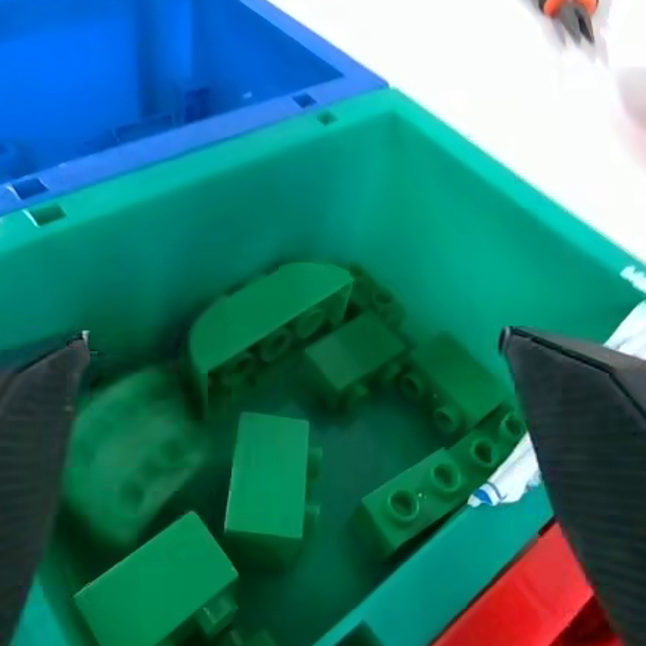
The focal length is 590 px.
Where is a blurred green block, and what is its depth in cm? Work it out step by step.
Position in the image: (129, 443)
Edges: (72, 513), (182, 389)
Size in the image = √((182 - 72)² + (513 - 389)²) = 166 px
Actual size ≈ 4.7 cm
Distance from the camera = focal length × actual size / size in the image = 590 × 4.7 / 166 = 16.7 cm
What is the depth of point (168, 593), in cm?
13.6
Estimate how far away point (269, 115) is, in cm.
17.6
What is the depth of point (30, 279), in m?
0.14
